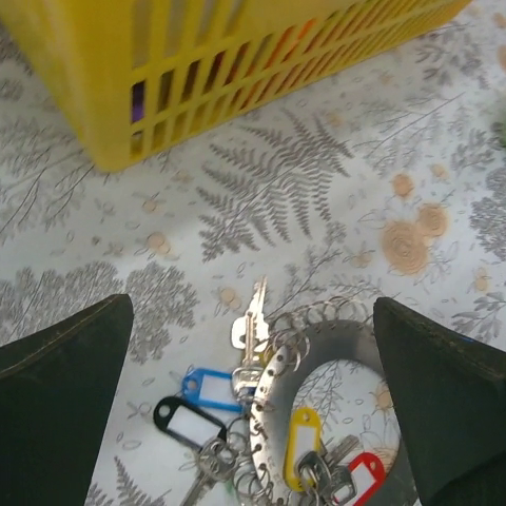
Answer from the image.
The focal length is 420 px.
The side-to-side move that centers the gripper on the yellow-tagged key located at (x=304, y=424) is 3.3 cm to the right.
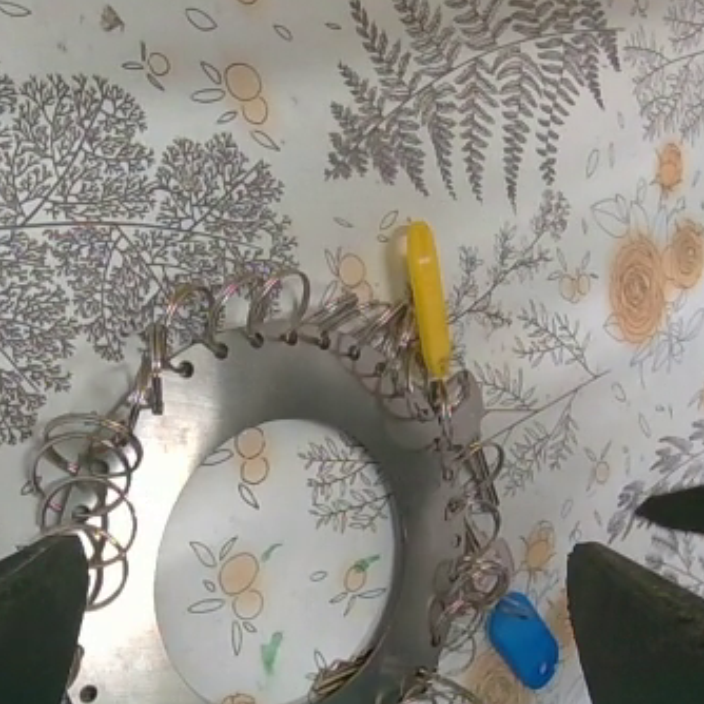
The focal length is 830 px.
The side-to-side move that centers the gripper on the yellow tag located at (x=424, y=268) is 2.9 cm to the right.
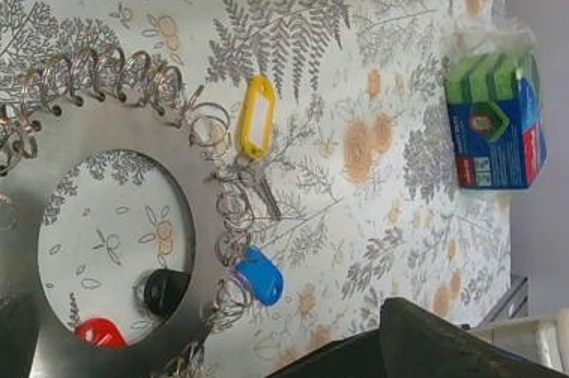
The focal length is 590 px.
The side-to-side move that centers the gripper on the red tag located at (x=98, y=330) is 4.8 cm to the left.
